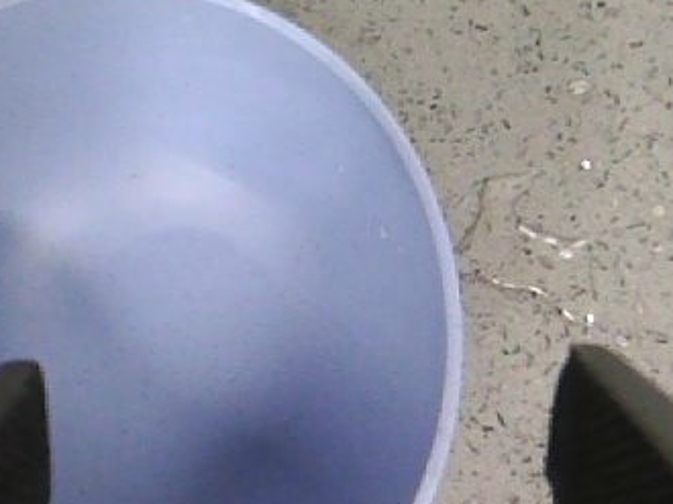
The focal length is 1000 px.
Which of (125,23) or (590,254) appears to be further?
(590,254)

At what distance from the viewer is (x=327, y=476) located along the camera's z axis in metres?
0.236

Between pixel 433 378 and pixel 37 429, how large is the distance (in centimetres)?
11.7

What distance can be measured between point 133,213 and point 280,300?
49mm

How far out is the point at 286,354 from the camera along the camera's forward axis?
263 mm

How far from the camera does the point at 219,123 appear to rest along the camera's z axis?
271 millimetres

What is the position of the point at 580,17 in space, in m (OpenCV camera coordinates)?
(0.069, -0.066, 0.279)

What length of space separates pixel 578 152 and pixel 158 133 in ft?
0.380

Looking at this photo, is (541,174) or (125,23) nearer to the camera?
(125,23)

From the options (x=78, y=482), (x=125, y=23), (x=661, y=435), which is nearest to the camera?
(x=661, y=435)

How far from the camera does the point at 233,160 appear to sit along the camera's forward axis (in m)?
0.274

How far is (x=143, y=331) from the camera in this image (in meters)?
0.273

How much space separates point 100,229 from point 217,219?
33 mm

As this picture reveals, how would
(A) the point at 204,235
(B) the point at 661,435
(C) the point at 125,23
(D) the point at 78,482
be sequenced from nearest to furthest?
(B) the point at 661,435, (C) the point at 125,23, (D) the point at 78,482, (A) the point at 204,235

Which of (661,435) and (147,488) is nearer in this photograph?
(661,435)

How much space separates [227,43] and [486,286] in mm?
96

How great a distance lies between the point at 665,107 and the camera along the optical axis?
272mm

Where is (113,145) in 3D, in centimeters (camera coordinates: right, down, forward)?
(-6.2, -2.9, 27.5)

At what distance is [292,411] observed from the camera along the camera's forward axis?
25.6 cm

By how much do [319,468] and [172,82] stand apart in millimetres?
104

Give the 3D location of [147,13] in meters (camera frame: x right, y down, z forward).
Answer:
(-0.044, -0.056, 0.229)

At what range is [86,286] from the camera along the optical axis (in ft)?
0.902

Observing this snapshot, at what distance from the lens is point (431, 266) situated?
210mm
